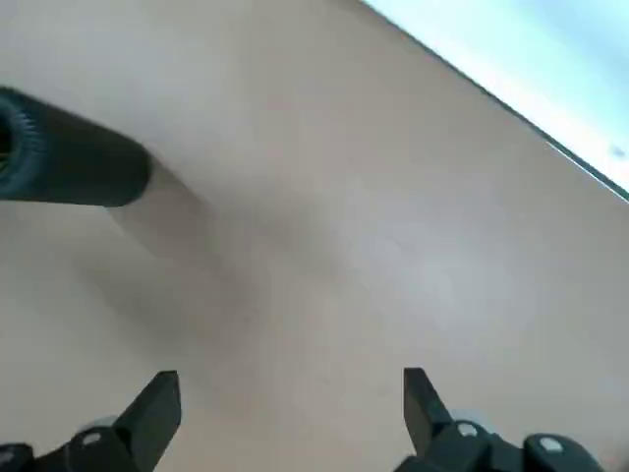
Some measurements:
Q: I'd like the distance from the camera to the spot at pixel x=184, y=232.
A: 19.6 inches
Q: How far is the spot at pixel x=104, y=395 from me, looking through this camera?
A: 20.0 inches
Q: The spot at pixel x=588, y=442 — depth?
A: 19.0 inches
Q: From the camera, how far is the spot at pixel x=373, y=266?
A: 19.2 inches
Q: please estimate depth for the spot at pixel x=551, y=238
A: 18.7 inches
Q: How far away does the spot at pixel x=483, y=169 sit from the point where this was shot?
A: 18.8 inches
